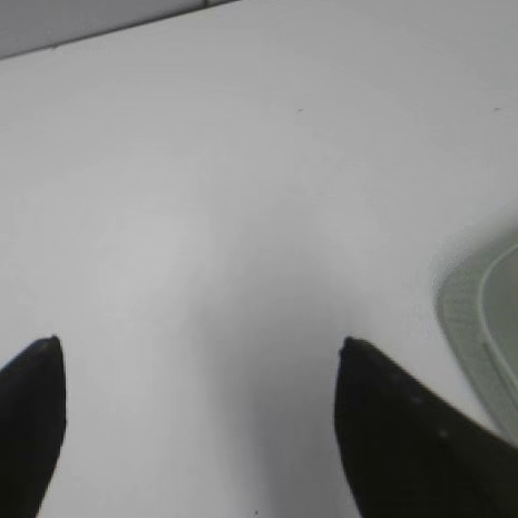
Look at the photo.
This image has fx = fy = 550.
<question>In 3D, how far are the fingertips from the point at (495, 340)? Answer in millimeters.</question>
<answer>That's about 237 millimetres.</answer>
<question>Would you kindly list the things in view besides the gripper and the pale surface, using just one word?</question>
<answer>Container</answer>
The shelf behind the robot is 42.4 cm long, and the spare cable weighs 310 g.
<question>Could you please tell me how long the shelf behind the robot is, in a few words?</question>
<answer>42.4 cm long</answer>
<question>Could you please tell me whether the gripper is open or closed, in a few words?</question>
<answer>It is open.</answer>
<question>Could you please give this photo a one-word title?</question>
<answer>Tabletop</answer>
